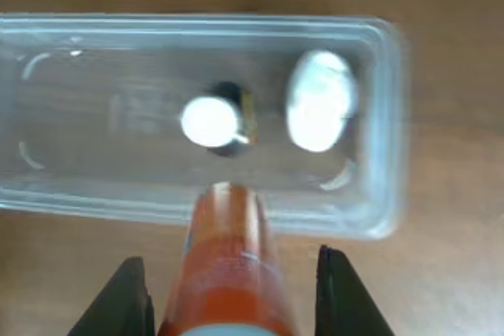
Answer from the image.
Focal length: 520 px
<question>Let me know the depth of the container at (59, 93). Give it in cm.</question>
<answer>45.6</answer>
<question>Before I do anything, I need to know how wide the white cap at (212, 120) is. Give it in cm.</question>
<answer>3.5</answer>
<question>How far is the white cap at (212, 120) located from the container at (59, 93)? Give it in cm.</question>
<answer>19.5</answer>
